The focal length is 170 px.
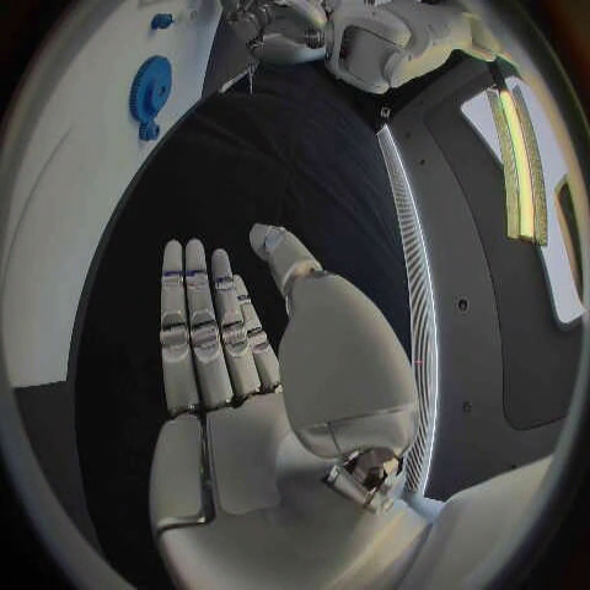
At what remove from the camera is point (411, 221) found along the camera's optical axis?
5.350 ft

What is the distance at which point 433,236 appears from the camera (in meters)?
1.412

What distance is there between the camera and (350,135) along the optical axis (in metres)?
1.420

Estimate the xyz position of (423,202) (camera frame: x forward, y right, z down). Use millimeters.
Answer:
(1526, 1587, -890)

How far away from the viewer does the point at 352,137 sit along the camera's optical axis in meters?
1.431

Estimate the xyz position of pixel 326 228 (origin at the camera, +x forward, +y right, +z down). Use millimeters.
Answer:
(880, 191, -292)

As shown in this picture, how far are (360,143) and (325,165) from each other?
1.060 metres

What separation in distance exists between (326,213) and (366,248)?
0.407 m

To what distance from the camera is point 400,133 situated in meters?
1.807

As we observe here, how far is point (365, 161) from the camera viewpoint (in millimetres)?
1471

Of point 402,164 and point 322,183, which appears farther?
point 402,164

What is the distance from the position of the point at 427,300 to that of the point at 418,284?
165mm

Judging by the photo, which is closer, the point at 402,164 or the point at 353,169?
the point at 353,169

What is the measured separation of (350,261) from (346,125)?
140.9cm

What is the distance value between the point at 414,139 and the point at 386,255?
1.765m

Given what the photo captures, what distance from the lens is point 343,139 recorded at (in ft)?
4.206

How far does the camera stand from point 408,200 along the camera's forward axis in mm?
1691

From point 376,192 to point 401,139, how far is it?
1.386m

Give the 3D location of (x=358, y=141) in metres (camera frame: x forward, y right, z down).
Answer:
(1.495, 0.750, -1.373)

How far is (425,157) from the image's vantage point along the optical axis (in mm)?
1449
